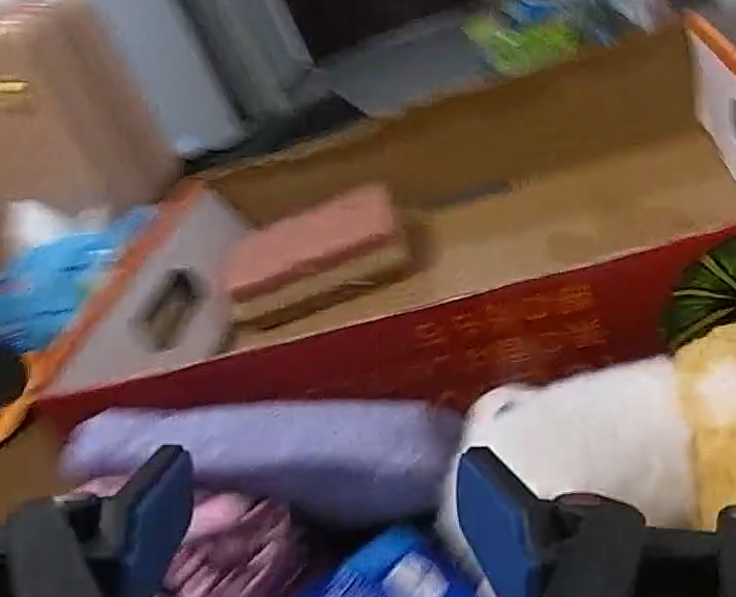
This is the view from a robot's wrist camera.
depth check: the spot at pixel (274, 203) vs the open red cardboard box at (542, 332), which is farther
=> spot at pixel (274, 203)
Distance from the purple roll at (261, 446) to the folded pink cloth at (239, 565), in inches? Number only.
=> 1.6
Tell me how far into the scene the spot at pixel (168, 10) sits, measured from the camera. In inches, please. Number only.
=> 127.4
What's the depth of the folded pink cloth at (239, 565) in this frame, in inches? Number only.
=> 9.1
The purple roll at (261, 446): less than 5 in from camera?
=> No
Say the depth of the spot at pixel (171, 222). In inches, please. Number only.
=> 17.5
